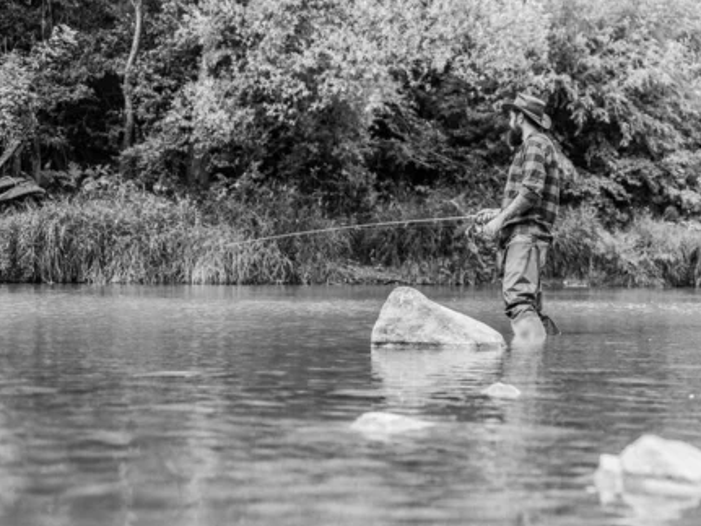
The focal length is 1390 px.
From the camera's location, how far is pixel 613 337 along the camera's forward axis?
45.9 feet

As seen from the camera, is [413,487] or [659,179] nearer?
[413,487]

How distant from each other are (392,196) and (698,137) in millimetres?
9638

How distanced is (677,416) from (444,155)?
99.5 feet

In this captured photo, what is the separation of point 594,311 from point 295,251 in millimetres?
13109

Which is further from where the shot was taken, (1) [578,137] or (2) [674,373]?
(1) [578,137]

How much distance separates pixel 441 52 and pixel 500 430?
2676 cm

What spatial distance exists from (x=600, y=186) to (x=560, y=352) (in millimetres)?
26113

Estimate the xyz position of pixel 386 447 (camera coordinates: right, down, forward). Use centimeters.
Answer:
(16, 82, 624)

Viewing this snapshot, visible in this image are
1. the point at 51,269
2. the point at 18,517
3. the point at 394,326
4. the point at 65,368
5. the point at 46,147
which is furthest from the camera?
the point at 46,147

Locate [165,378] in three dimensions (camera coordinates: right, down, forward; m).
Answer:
(-1.23, 0.77, 9.33)

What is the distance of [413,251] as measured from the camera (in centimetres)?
3360

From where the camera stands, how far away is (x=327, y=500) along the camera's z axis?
16.3 ft

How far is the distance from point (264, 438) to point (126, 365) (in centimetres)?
394

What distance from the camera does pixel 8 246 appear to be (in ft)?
98.1

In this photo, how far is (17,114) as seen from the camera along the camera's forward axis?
3164 cm

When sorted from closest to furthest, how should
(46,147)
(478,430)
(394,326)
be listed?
(478,430) → (394,326) → (46,147)

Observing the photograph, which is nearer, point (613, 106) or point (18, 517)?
point (18, 517)

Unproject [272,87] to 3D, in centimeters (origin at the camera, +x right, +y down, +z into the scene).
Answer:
(-168, -377, 3008)

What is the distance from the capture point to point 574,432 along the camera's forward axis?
6.80 meters

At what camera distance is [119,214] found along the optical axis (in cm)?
3072

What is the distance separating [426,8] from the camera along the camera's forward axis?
33144 millimetres

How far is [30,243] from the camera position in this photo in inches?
1175
